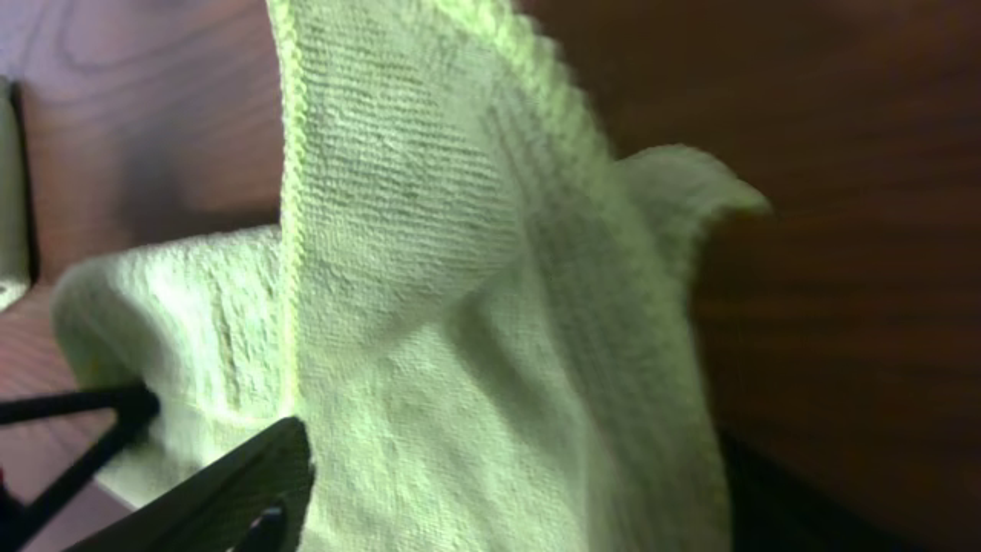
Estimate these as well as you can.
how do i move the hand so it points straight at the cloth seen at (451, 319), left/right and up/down Left 0.8 cm and up 1.3 cm.
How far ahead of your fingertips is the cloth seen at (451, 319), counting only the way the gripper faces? Around 2.9 cm.
